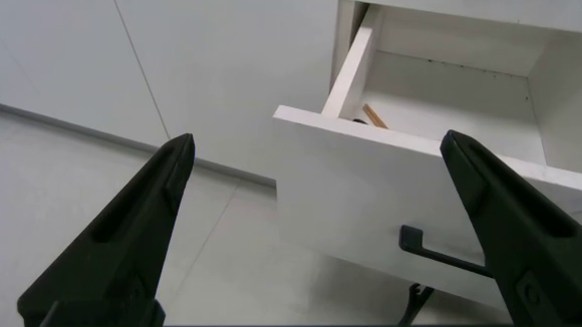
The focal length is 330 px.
Input: How far from the camera would you say the surface at (48, 248) is? In millimetres, please.
Output: approximately 755 mm
Input: Give me the depth of the surface at (333, 127). In millimetres, please.
Output: approximately 265 mm
Input: Compute the depth of the surface at (491, 216) in camera coordinates. In millimetres, please.
Output: approximately 99 mm
Input: what is distance of the surface at (432, 156) to the camera
In millimetres, please.
Output: approximately 254 mm
Input: Taking depth into account, what's the distance between the surface at (350, 156) and the surface at (33, 35)? In millimetres, please.
Output: approximately 765 mm
Input: Looking at this photo, what's the depth of the surface at (54, 141)? In millimetres, please.
Output: approximately 955 mm
